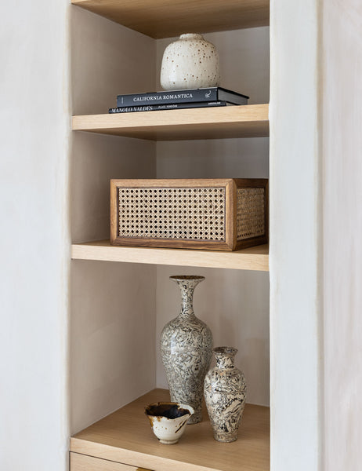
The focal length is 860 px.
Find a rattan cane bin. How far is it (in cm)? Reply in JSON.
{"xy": [189, 213], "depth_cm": 219.7}
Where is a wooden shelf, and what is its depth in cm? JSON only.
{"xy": [182, 455], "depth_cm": 220.0}
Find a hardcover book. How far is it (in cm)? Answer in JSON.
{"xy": [182, 97], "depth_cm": 214.2}
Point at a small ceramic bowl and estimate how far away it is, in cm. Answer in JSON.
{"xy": [168, 420], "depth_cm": 223.1}
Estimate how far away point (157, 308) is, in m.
2.743
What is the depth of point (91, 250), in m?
2.265
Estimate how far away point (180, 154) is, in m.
2.677
